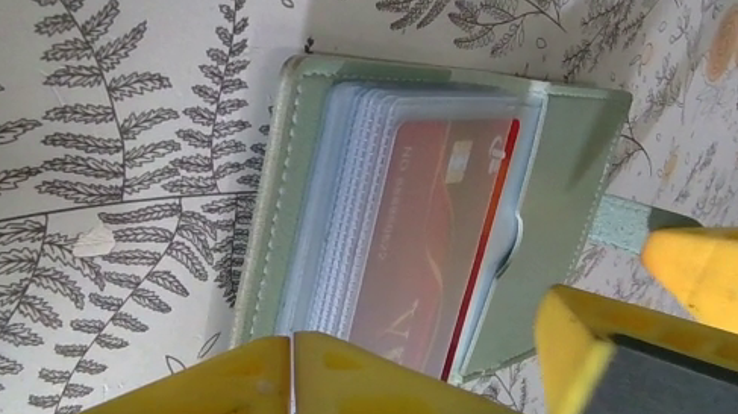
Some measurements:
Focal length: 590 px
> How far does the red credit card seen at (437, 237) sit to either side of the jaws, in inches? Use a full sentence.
To be in line with the red credit card seen at (437, 237), the fingertips should slide 1.5 inches to the right.
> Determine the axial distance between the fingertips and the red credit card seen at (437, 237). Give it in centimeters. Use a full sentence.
Counting only the direction the gripper points, the red credit card seen at (437, 237) is ahead of the jaw tips by 5.6 centimeters.
